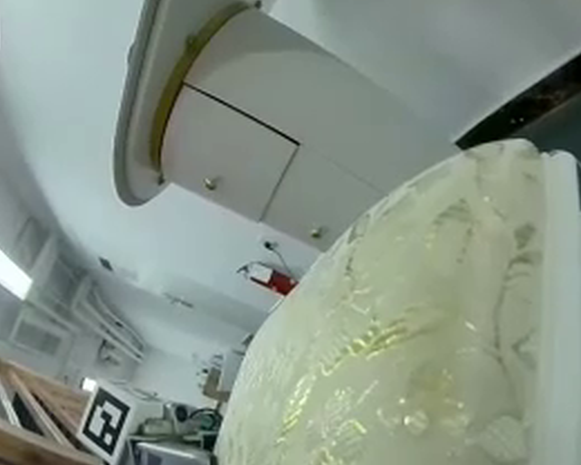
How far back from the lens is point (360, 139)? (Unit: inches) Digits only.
25.4
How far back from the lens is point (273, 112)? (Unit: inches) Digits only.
24.8
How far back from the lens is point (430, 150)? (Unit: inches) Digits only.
27.1
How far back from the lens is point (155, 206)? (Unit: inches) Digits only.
87.7
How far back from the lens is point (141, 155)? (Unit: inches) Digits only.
26.8
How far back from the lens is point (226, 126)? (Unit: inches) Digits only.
25.2
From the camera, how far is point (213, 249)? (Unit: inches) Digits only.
95.1
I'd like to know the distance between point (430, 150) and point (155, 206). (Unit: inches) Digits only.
74.6
